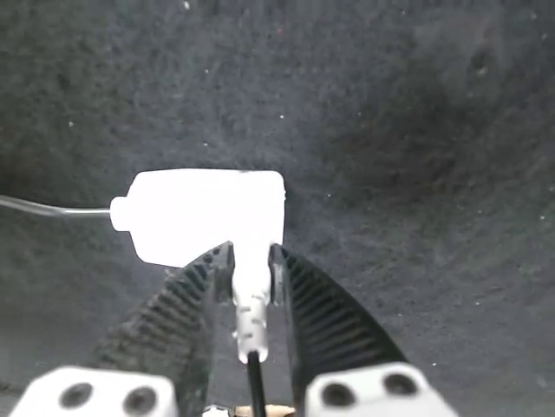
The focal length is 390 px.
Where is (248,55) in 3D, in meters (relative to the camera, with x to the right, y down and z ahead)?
(-0.006, -0.038, 0.103)

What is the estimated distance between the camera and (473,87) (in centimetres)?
10.5

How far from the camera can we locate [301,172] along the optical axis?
125mm

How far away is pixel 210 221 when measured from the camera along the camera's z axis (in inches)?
5.05

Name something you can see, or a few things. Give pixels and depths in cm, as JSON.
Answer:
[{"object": "outlet socket", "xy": [203, 213], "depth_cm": 12.7}, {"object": "plug", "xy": [250, 318], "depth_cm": 11.5}]

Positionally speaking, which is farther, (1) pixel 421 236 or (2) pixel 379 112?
(1) pixel 421 236

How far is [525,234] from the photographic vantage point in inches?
5.33

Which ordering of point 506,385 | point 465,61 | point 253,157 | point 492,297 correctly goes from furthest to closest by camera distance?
point 506,385 > point 492,297 > point 253,157 > point 465,61

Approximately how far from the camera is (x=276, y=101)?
0.110 meters

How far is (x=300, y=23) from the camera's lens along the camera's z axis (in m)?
0.097

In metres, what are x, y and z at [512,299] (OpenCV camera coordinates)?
(0.095, 0.038, 0.157)

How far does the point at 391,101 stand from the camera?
0.108 meters

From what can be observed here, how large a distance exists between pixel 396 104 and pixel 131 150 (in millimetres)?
81

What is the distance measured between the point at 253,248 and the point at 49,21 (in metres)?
0.083

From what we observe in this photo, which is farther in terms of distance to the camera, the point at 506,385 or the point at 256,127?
the point at 506,385

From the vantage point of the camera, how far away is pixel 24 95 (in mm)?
115

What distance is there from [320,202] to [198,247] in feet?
0.146

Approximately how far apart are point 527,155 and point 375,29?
0.061 m
